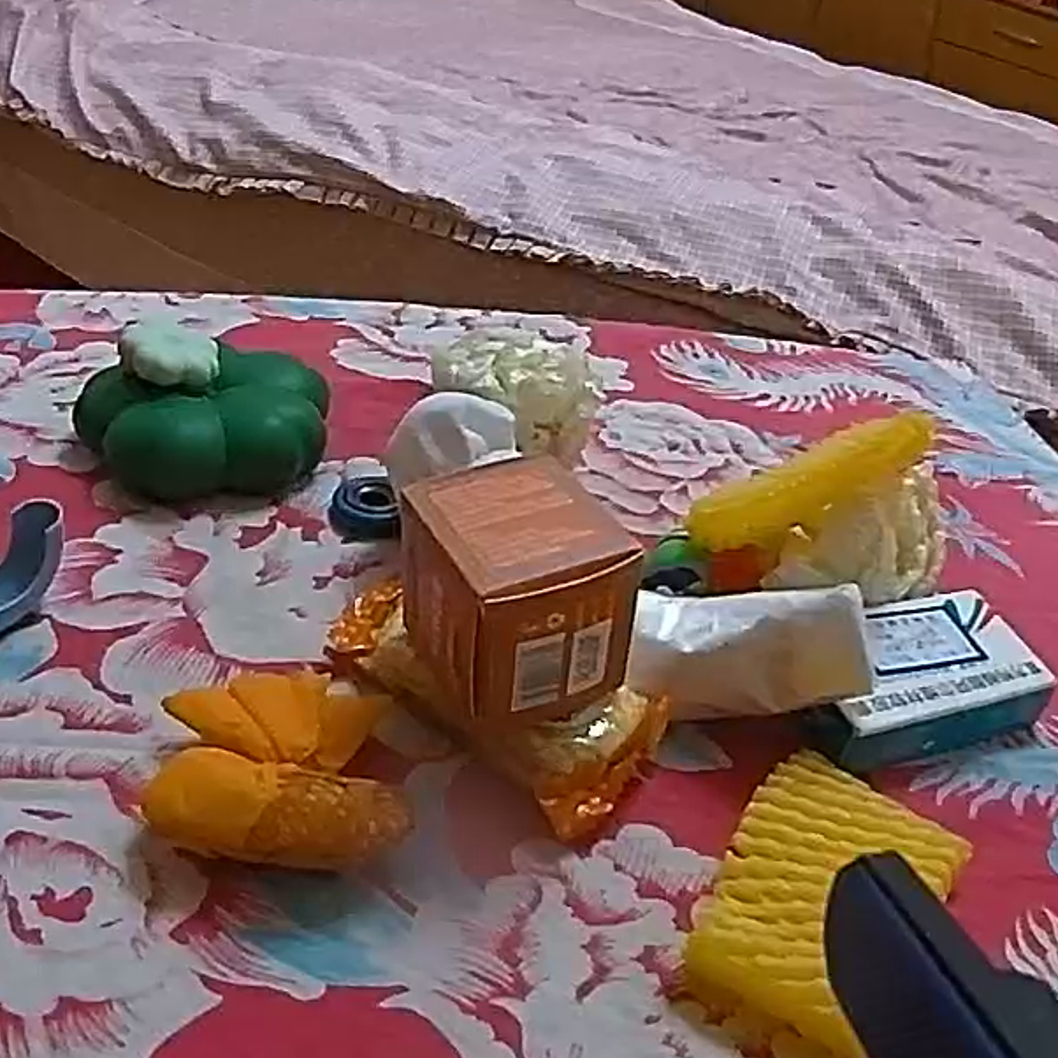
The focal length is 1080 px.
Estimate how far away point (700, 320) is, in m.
0.899
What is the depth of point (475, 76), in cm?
144.8
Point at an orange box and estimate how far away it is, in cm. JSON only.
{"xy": [524, 570], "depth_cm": 24.4}
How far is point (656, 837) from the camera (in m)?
0.266
